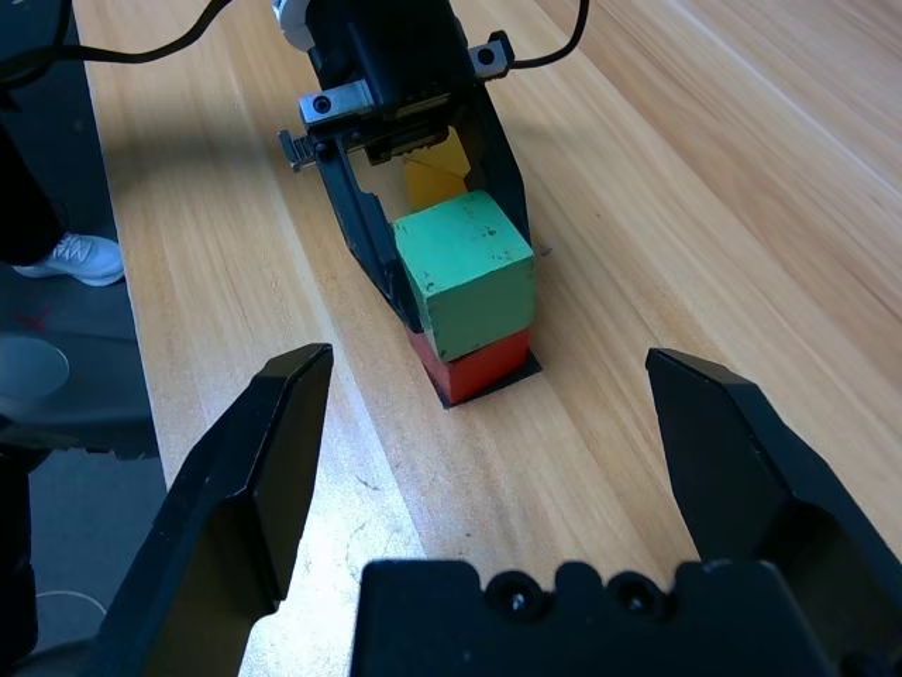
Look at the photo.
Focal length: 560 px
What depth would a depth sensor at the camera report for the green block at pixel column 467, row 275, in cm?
It's roughly 18.6 cm from the lens.
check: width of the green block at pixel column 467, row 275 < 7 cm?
yes
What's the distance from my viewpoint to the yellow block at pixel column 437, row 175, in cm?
Depth: 27.2 cm.
